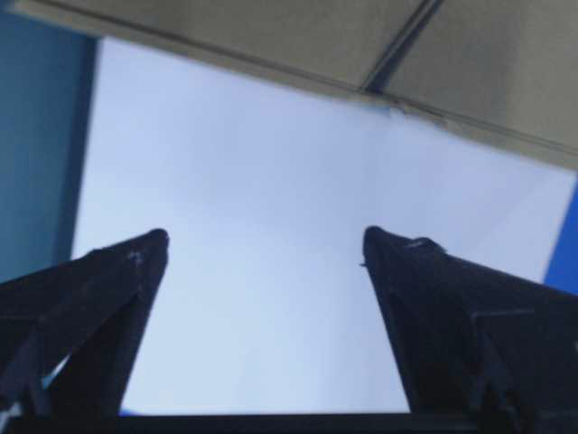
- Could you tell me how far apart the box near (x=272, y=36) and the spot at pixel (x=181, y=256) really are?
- 12.7 centimeters
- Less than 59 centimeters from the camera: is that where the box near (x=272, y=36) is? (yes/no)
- yes
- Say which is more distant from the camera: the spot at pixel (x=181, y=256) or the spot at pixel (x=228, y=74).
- the spot at pixel (x=181, y=256)
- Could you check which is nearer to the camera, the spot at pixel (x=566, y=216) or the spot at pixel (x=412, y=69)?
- the spot at pixel (x=412, y=69)
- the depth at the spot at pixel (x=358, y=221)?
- 29.0 centimeters
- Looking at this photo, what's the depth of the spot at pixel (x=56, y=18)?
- 24.3 centimeters
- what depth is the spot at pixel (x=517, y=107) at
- 24.9 centimeters
